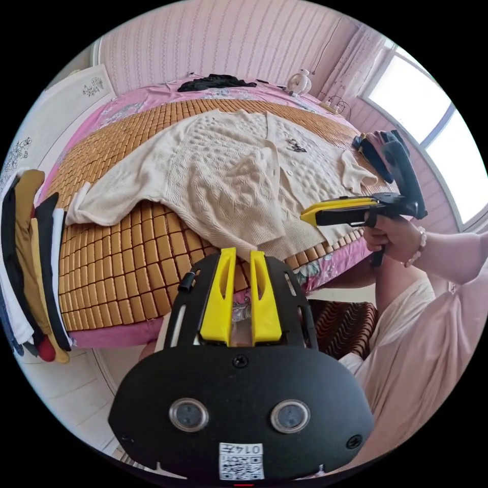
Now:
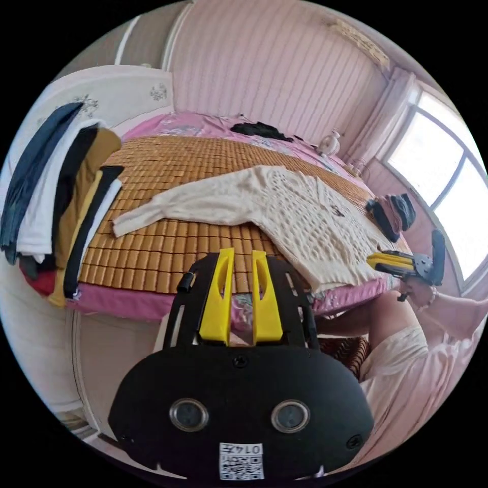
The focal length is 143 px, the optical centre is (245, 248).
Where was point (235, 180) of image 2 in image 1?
[143, 151]
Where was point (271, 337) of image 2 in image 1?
on the gripper
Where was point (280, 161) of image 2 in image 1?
[218, 107]
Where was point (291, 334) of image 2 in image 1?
on the gripper
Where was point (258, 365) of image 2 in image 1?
on the gripper
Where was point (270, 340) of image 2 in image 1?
on the gripper
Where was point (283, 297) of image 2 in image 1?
on the gripper
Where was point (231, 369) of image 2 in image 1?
on the gripper
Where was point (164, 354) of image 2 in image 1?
on the gripper
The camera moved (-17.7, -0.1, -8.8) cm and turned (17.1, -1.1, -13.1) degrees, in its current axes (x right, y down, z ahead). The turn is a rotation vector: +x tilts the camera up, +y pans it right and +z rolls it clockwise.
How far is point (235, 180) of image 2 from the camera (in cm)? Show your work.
Match in image 1: (143, 151)
Lens distortion: too large to triangulate
Estimated depth ≈ 44.1 cm
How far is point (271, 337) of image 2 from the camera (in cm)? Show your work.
Match in image 1: it moves with the camera, so can't triangulate
Estimated depth ≈ 5.9 cm
